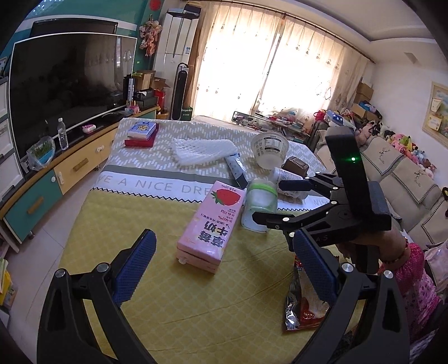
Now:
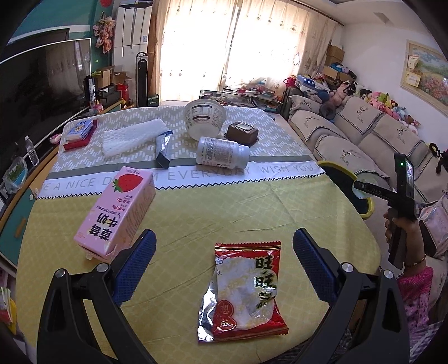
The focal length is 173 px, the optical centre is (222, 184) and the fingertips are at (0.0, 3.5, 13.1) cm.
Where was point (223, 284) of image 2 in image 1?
[302, 285]
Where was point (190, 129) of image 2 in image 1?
[260, 157]
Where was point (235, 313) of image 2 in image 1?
[309, 307]
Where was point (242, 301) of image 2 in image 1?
[312, 299]
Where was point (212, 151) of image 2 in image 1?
[284, 181]
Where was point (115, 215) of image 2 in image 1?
[223, 225]
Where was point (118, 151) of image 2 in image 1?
[193, 162]
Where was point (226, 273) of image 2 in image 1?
[304, 278]
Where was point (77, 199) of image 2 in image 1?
[154, 200]
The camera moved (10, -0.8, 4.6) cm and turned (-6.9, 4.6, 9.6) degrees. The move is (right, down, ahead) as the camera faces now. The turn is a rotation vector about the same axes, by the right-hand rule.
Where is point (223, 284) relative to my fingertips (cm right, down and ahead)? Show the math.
In image 1: (302, 285)
Lens distortion: too large to triangulate
Depth by eye: about 14.2 cm
Right of the camera: about 0.0 cm
Down from the camera: about 9.3 cm
From the fingertips = (right, down, depth) - fingertips = (0.0, 9.3, 14.2) - (0.0, 3.5, 13.1) = (0.0, 5.8, 1.1) cm
If I closed now, would that point be between the fingertips? no
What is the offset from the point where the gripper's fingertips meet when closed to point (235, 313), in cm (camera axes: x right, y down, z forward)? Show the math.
In image 1: (309, 307)
Lens distortion: too large to triangulate
Depth by eye: about 12.3 cm
Right of the camera: about 1.1 cm
Down from the camera: about 11.6 cm
From the fingertips = (right, down, depth) - fingertips = (1.1, 11.6, 12.3) - (0.0, 3.5, 13.1) = (1.1, 8.1, -0.8) cm
If I closed now, would that point be between the fingertips? no
